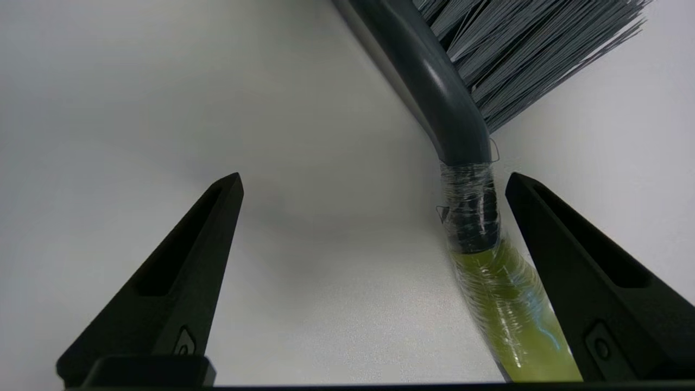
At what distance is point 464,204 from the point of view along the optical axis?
11.8 centimetres

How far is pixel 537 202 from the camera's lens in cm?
10.2

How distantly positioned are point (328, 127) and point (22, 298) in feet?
0.574

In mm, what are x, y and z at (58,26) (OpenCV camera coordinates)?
(-130, -77, 153)

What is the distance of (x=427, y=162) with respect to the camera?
0.149 metres

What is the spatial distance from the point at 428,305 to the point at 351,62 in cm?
11.1

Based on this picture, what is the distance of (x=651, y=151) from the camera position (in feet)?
0.463

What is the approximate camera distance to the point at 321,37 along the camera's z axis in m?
0.146

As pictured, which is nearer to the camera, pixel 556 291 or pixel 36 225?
pixel 556 291

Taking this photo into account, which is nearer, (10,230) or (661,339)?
(661,339)

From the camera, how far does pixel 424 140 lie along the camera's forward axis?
0.148 meters

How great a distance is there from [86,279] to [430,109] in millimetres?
178

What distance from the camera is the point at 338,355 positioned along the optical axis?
0.538 ft

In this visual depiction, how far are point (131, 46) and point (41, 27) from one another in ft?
0.137

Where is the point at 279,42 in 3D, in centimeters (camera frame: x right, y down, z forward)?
(-3.1, -6.7, 14.7)

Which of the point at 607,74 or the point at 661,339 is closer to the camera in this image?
the point at 661,339

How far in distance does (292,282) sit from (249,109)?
0.080 m

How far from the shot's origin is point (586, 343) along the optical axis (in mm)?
82

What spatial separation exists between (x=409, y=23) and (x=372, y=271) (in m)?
0.101

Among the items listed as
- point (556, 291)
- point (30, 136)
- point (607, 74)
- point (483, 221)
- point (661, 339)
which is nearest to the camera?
point (661, 339)

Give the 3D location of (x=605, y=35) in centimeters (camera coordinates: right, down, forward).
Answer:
(7.8, -5.1, 10.7)

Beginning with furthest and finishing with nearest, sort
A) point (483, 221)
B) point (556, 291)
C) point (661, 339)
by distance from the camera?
point (483, 221)
point (556, 291)
point (661, 339)

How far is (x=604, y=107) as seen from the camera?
0.460 feet
